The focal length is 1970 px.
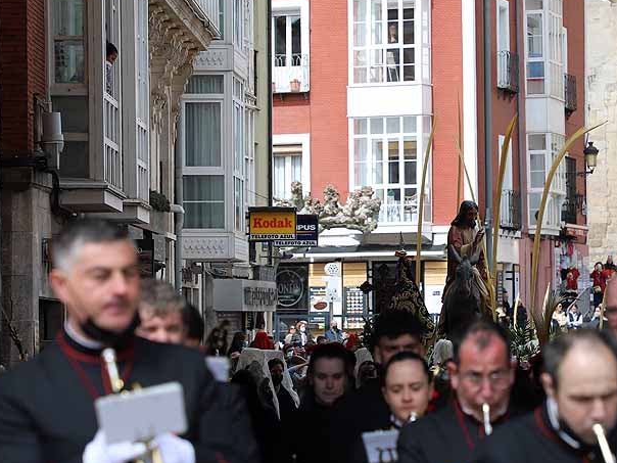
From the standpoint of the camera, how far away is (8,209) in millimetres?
20663

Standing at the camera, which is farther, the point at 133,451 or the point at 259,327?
the point at 259,327

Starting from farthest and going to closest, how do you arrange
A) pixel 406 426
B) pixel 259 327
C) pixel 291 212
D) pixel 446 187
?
pixel 446 187 → pixel 259 327 → pixel 291 212 → pixel 406 426

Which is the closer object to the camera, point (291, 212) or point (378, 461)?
point (378, 461)

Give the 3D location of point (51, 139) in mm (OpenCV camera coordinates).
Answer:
(-2715, -972, 21019)

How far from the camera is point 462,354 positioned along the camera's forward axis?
664cm

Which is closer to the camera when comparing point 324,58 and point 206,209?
point 206,209

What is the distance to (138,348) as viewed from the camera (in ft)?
17.6

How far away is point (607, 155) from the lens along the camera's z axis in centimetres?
7168

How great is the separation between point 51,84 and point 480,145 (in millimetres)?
26744

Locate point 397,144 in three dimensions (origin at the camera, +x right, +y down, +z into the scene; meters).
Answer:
(2.19, -2.13, 48.43)

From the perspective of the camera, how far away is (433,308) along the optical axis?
42.6 m

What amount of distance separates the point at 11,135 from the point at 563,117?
34.2 metres

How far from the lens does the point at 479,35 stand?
159 ft

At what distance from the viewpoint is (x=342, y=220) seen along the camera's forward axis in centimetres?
4670

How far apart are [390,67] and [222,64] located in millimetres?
12124

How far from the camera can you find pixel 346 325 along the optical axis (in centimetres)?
3904

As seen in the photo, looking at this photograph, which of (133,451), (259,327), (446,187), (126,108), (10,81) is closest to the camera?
(133,451)

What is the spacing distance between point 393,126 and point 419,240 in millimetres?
28206

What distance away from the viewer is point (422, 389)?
7780 mm

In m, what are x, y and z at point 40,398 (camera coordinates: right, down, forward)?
(-0.70, 0.43, 5.16)

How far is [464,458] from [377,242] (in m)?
41.4

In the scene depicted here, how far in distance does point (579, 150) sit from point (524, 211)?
821cm
